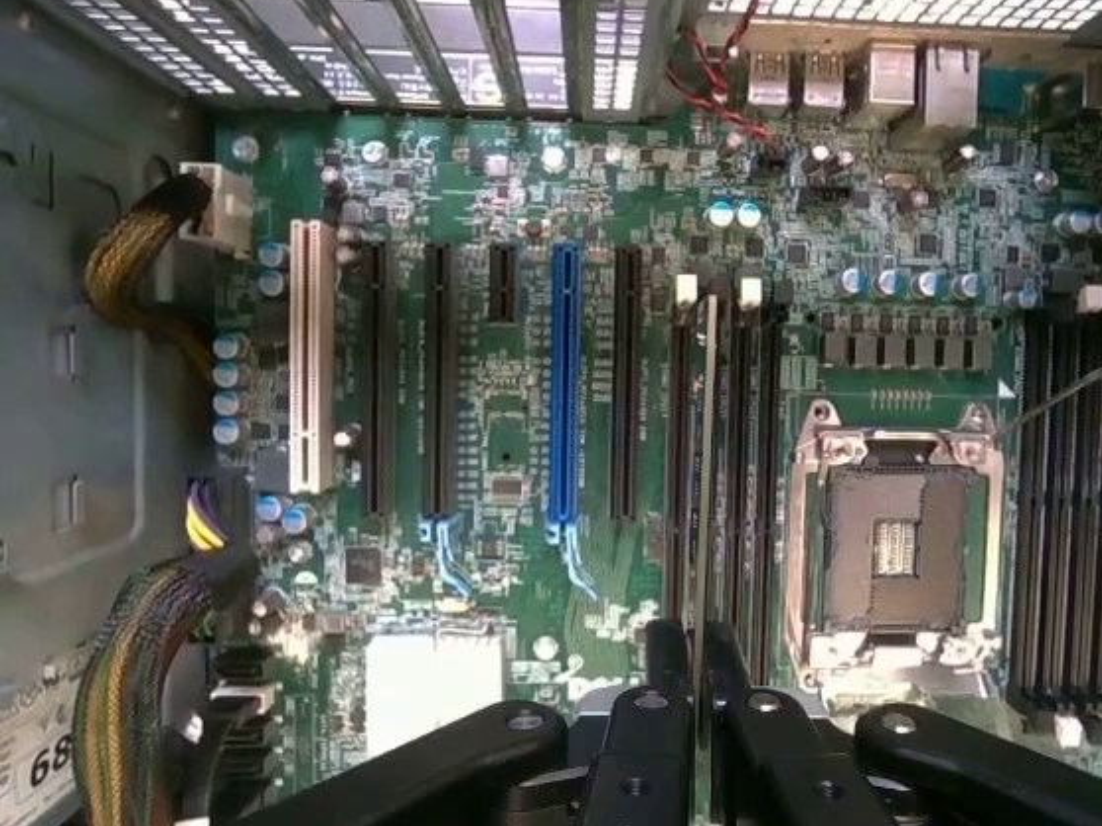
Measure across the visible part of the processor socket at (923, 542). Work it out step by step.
Physical size: about 7.7 cm
Endpoints: (787, 539), (1001, 545)
Size in the image = sqrt((1001 - 787)^2 + (545 - 539)^2) = 214 px
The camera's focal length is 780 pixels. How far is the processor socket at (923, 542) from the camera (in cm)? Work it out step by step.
Depth = focal length * physical size / size in the image = 780 * 7.7 / 214 = 28.1 cm
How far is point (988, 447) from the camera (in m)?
0.27
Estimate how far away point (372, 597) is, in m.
0.26
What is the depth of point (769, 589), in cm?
26.7
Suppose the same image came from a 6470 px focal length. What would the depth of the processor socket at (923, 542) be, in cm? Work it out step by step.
Depth = focal length * physical size / size in the image = 6470 * 7.7 / 214 = 232.8 cm
